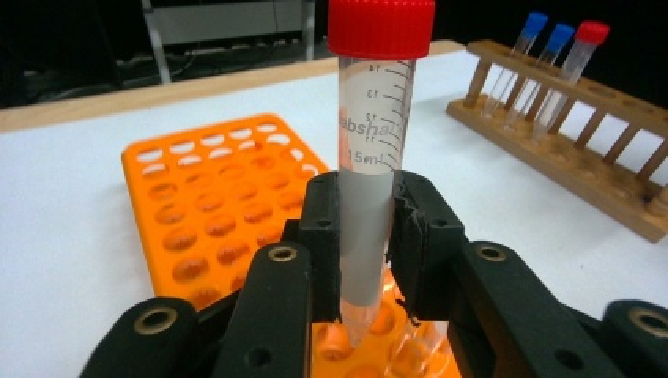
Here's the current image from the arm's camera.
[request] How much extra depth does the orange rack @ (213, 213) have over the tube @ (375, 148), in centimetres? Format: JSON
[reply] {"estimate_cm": 13}
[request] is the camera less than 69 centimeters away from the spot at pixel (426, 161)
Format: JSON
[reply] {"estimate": true}
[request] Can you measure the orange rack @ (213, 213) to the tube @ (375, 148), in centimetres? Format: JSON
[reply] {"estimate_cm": 16}
